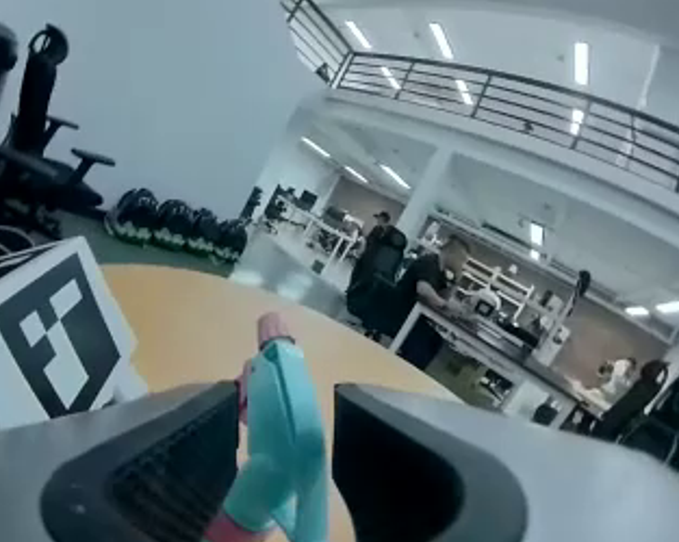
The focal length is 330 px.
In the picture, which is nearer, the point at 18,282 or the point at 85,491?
the point at 85,491

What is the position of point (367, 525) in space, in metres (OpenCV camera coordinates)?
(0.011, 0.079, 0.092)

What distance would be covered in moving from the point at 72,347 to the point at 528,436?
0.137m

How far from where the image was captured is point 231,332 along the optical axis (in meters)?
0.516

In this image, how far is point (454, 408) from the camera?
3.49 inches

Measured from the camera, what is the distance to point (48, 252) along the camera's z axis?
8.5cm

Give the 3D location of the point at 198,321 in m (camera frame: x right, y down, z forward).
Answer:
(-0.219, 0.085, 0.487)

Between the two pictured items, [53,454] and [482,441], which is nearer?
[53,454]

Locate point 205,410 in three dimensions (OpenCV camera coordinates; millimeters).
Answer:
(-35, 39, 83)

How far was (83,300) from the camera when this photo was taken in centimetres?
9.9

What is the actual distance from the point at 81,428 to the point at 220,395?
40 mm

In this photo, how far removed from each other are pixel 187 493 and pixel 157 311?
429 millimetres

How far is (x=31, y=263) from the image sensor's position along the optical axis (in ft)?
0.251

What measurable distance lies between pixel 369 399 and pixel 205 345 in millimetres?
406

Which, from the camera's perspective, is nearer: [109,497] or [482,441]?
[109,497]

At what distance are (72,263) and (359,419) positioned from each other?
0.368 feet

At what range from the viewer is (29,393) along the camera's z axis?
67 millimetres

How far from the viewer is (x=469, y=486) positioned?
0.061 meters

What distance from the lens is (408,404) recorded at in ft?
0.305

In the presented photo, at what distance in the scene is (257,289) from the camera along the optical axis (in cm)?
76.9

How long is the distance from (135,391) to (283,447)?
2.79 inches
